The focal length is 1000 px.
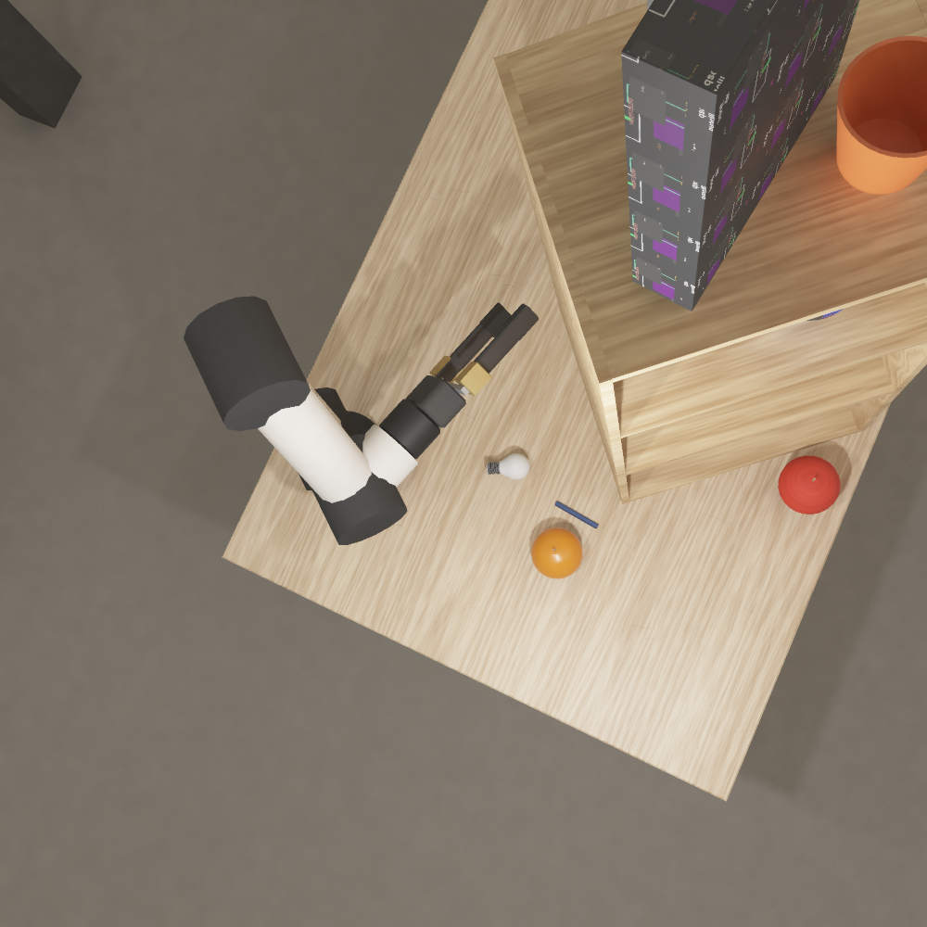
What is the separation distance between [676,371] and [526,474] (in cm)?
40.6

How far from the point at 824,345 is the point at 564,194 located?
28.8cm

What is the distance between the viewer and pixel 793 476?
1167 millimetres

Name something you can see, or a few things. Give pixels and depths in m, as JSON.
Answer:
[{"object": "bulb", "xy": [510, 466], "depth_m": 1.258}]

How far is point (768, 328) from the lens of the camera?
0.69 metres

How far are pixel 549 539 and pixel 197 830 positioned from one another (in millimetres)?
1317

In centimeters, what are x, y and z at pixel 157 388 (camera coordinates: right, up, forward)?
(-71.3, 17.4, 233.0)

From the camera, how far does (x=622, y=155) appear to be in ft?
2.40

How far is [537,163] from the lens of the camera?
2.438 ft

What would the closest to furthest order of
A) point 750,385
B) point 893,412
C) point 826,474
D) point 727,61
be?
point 727,61 < point 750,385 < point 826,474 < point 893,412

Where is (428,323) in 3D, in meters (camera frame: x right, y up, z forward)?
(-0.047, 0.189, 1.349)

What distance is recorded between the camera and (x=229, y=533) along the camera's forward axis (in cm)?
223.0

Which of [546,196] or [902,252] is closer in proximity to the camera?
[902,252]

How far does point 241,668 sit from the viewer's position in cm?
216.6

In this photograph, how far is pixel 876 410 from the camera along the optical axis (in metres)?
1.11

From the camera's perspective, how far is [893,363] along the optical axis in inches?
39.71

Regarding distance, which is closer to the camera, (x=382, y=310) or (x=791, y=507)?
(x=791, y=507)

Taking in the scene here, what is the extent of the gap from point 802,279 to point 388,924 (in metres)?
1.73
